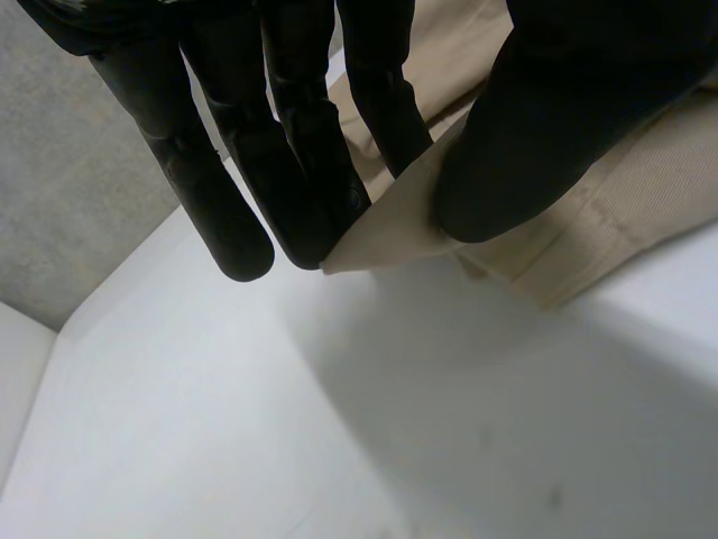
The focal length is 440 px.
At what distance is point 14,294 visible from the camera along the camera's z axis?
56.4cm

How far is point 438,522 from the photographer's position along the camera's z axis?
12.2cm

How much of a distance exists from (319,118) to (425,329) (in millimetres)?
87

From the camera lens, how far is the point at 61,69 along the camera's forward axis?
1.650ft

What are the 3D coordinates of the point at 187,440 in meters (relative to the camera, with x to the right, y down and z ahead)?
(-0.088, 0.085, 0.223)

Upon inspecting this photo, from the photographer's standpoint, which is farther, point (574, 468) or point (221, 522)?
point (221, 522)

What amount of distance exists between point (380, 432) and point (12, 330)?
0.557m

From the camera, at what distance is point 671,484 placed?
0.318ft

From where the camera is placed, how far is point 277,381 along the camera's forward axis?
20.9cm

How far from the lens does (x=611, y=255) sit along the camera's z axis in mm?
140

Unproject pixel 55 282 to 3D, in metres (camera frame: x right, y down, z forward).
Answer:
(-0.403, 0.012, 0.578)

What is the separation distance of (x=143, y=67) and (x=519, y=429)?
0.441 feet

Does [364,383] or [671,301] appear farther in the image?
[364,383]

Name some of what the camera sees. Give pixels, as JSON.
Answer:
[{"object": "cloth", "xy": [386, 220]}]

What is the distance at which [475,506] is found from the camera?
0.389 ft

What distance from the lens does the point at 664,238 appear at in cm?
13.5

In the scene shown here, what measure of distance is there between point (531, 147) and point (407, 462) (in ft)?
0.348
